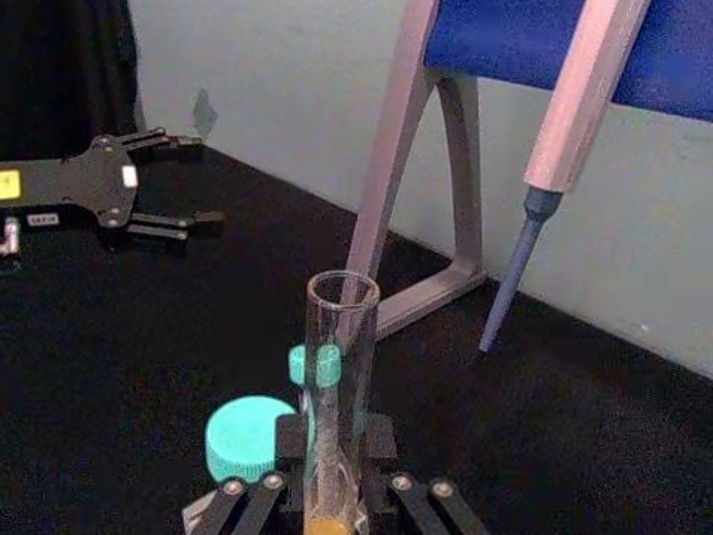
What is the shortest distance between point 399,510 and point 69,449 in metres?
0.28

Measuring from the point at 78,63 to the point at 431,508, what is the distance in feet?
3.12

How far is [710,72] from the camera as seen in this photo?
26.5 centimetres

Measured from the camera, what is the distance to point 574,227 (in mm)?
474

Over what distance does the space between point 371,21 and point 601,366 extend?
1.192 ft

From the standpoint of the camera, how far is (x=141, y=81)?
935mm

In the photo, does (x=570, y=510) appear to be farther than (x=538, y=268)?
No

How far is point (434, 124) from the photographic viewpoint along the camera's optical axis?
0.54m

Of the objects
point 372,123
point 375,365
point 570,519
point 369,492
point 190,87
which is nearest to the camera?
point 369,492

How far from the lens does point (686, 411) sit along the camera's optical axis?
15.90 inches

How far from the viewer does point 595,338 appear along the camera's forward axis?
470 millimetres

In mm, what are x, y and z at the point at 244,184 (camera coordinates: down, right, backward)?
(-103, -140, -720)

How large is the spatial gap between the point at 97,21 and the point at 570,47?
81.9 centimetres

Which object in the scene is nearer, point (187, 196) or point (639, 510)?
point (639, 510)

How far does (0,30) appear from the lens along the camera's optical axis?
0.81m

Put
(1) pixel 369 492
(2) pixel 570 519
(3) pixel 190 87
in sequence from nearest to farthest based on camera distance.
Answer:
(1) pixel 369 492, (2) pixel 570 519, (3) pixel 190 87

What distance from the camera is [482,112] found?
502 mm

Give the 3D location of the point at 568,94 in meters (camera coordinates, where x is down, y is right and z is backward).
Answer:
(-0.080, 0.098, -0.278)

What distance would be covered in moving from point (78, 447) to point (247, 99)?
1.690 ft

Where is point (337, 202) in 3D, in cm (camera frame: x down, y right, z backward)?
(-7.6, -2.3, -68.2)

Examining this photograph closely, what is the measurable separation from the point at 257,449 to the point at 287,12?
21.90 inches

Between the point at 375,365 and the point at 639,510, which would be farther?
the point at 375,365

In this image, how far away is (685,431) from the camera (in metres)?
0.39
